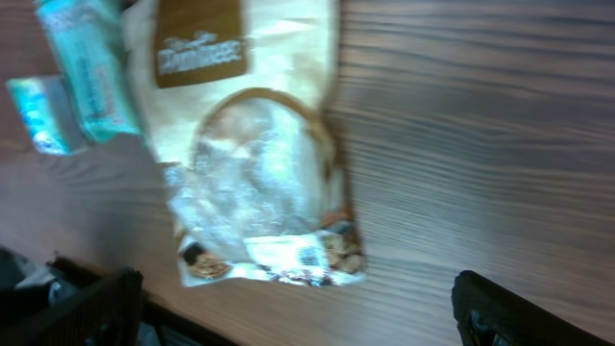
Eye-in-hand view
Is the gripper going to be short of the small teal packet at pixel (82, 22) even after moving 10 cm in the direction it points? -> Yes.
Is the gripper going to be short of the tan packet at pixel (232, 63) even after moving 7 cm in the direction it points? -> Yes.
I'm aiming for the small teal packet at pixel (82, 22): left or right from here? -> I'd say left.
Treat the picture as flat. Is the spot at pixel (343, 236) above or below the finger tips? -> In the picture, the spot at pixel (343, 236) is above the finger tips.
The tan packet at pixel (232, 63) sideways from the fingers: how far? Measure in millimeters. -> Probably 39 mm left.
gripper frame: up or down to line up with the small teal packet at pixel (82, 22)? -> You'd move up.
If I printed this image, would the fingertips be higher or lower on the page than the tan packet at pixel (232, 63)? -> In the image, the fingertips appear lower than the tan packet at pixel (232, 63).
